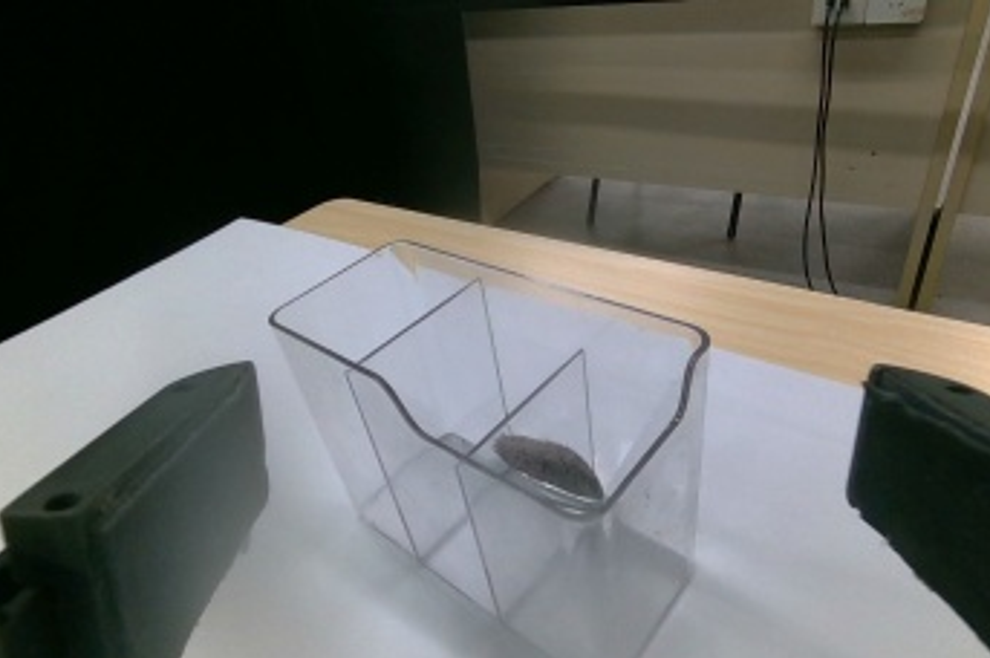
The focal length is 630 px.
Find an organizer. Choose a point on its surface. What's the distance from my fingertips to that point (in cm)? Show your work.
Where the fingertips would meet: pixel (547, 381), depth ≈ 11.2 cm
Organizer: pixel (506, 391), depth ≈ 23.1 cm
Forward = object depth − fingertip depth = 23.1 − 11.2 = 11.9 cm
Right of the fingertips ≈ -0.6 cm
Down from the fingertips ≈ 1.0 cm
Distance = √(forward² + right² + down²) = √(11.9² + (-0.6)² + 1.0²) = 12.0 cm
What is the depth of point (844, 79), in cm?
116.2
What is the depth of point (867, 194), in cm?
126.0
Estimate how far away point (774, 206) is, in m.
1.846
